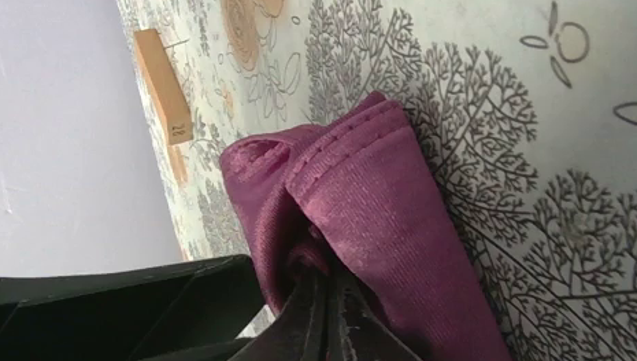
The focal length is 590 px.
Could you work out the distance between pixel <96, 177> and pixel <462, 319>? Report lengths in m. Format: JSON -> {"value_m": 0.567}
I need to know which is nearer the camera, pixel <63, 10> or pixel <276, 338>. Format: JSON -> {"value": "pixel <276, 338>"}
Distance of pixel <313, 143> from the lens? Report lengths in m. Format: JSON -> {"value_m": 0.123}
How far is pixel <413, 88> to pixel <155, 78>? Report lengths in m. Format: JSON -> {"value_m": 0.272}
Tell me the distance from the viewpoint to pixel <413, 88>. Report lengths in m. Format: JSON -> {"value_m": 0.119}
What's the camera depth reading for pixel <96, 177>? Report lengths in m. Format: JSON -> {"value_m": 0.615}
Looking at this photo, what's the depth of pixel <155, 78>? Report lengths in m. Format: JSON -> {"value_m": 0.361}
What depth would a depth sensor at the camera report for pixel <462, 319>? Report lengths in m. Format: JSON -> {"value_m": 0.110}
